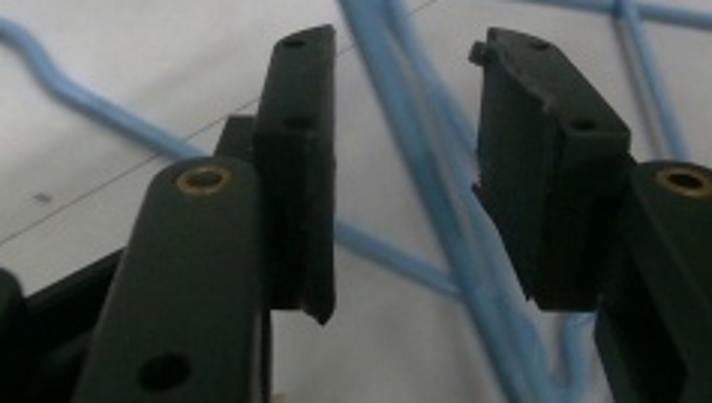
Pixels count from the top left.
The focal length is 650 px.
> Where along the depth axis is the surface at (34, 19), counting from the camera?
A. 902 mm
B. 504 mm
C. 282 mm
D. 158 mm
D
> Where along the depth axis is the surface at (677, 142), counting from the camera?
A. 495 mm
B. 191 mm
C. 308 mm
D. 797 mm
B
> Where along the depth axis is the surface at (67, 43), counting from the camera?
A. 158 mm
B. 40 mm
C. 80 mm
A
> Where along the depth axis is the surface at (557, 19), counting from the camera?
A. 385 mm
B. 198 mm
B
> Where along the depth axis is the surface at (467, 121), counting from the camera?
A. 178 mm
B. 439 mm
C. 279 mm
A
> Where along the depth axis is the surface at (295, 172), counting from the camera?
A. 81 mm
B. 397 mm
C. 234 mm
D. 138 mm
A
